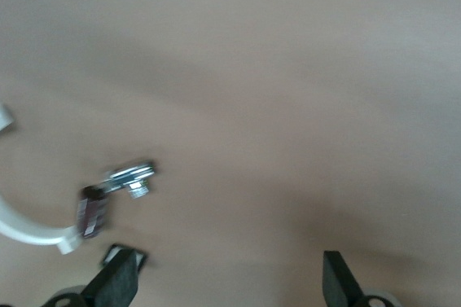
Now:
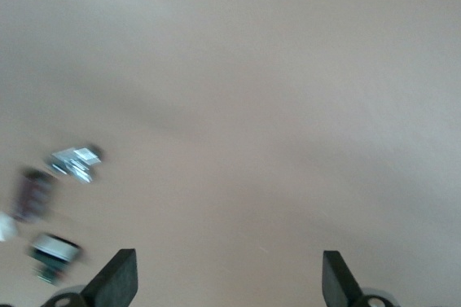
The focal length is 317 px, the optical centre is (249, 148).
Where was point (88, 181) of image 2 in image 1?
[144, 192]
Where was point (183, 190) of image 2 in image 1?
[244, 195]
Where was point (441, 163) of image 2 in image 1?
out of view
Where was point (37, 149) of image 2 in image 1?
[88, 165]
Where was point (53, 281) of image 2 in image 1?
hidden
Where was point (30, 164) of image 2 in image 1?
[83, 180]
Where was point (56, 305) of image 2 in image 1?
on the gripper
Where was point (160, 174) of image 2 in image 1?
[219, 181]
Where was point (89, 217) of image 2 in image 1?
[150, 226]
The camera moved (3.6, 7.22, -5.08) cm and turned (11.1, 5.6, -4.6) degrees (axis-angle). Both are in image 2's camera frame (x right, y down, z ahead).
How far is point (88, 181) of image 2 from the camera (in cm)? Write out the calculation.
In image 1: (144, 192)
Lens distortion: small
Without the rotation = (144, 192) rotated by (-11.1, -5.6, 4.6) degrees = (96, 249)
Shift in y = 249 − 181 = 68 px
Pixels from centre = 249 − 148 = 101 px
Depth = (focal length × move down − pixels from centre × move ahead) / shift = (317 × 7.22 − 101 × (-5.08)) / 68 = (2288.74 − (-513.08)) / 68 = 2801.82 / 68 = 41.2 cm
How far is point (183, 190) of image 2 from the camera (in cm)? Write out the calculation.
In image 1: (244, 195)
Lens distortion: small
Without the rotation = (244, 195) rotated by (-11.1, -5.6, 4.6) degrees = (205, 259)
Shift in y = 259 − 190 = 69 px
Pixels from centre = 259 − 148 = 111 px
Depth = (focal length × move down − pixels from centre × move ahead) / shift = (317 × 7.22 − 111 × (-5.08)) / 69 = (2288.74 − (-563.88)) / 69 = 2852.62 / 69 = 41.3 cm
